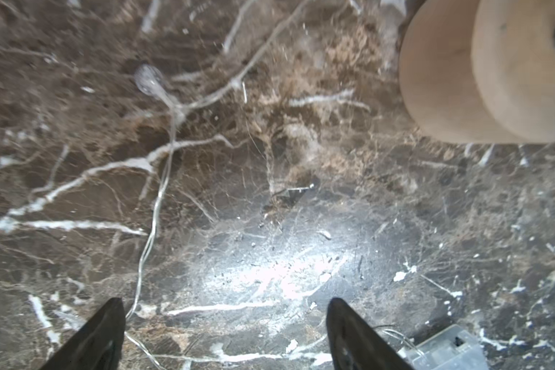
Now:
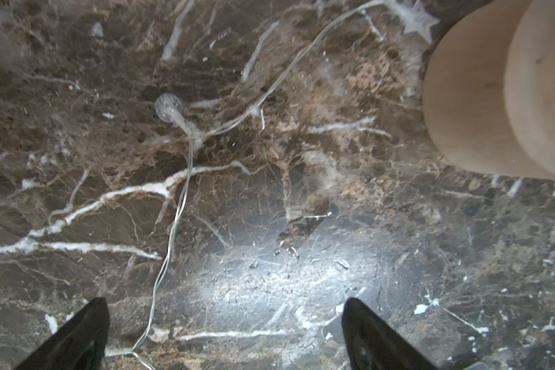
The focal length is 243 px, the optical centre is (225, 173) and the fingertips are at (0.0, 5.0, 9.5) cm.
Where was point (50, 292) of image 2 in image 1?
[33, 272]
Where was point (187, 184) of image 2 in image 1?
[171, 158]
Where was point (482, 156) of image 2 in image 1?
[454, 124]
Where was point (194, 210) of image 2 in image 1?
[178, 185]
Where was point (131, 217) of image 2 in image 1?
[115, 193]
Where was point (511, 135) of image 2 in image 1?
[479, 99]
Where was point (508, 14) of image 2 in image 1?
out of view
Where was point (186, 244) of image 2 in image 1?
[171, 219]
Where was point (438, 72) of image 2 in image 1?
[413, 44]
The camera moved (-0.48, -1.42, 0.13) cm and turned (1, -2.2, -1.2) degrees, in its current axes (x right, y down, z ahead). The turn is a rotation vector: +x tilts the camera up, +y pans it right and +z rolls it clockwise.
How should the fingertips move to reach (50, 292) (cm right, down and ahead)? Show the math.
In image 1: (33, 272)
Lens distortion: small
Corrected for the turn = (33, 272) rotated by (-1, 2.2, 1.2) degrees = (44, 270)
Parallax in y = 270 − 292 = -22 px
Pixels from centre = 270 − 173 = 97 px
Depth = (focal length × move down − pixels from centre × move ahead) ÷ parallax = (243 × (-1.42) − 97 × 0.13) ÷ (-22) = (-345.06 − 12.61) ÷ (-22) = -357.67 ÷ (-22) = 16.3 cm
Right of the camera ≈ -11.7 cm
Down from the camera ≈ 7.5 cm
From the fingertips = (right, down, depth) − fingertips = (-11.7, 7.5, 16.3) − (0.0, 5.0, 9.5) = (-11.7, 2.5, 6.8) cm
If I closed now, would that point be between the fingertips? no
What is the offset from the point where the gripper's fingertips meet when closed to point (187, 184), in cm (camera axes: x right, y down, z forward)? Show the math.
In image 1: (171, 158)
Lens distortion: small, but non-square pixels can throw off triangulation
Depth ≈ 16.4 cm
Right of the camera = (x − centre x) × depth ÷ focal length = (187 − 225) × 16.4 ÷ 243 = -2.6 cm
Down from the camera = (y − centre y) × depth ÷ focal length = (184 − 173) × 16.4 ÷ 243 = 0.7 cm
From the fingertips = (right, down, depth) − fingertips = (-2.6, 0.7, 16.4) − (0.0, 5.0, 9.5) = (-2.6, -4.3, 6.9) cm
If I closed now, would that point be between the fingertips? no
